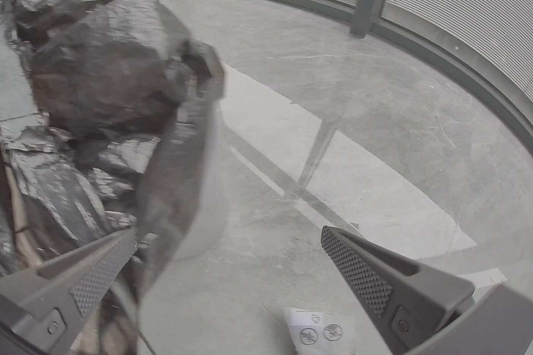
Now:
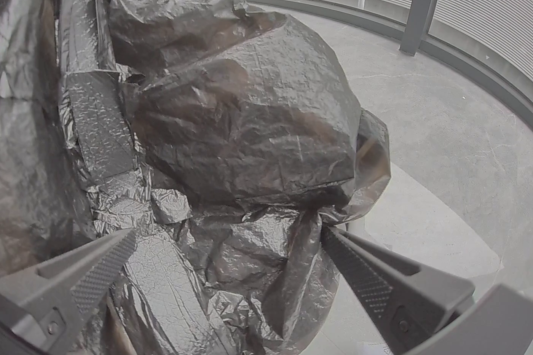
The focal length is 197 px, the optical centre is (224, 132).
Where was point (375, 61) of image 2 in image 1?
[322, 42]
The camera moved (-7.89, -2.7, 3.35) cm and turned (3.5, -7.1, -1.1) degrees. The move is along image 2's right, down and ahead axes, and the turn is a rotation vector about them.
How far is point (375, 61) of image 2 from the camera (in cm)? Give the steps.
In image 1: (322, 42)
Lens distortion: too large to triangulate
Estimated depth ≈ 48.9 cm
